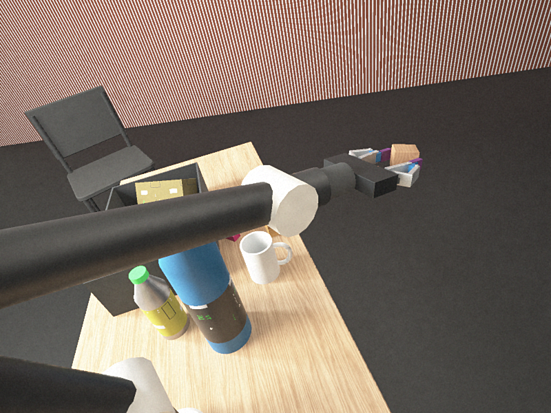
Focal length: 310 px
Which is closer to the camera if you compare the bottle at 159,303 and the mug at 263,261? The bottle
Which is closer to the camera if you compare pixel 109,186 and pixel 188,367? Pixel 188,367
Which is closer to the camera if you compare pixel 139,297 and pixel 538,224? Pixel 139,297
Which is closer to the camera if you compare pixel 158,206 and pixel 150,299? Pixel 158,206
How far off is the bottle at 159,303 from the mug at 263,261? 21.2 cm
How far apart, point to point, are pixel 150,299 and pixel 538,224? 176.5 cm
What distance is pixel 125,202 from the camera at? 95.2 cm
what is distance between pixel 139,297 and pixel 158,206 31.9 cm
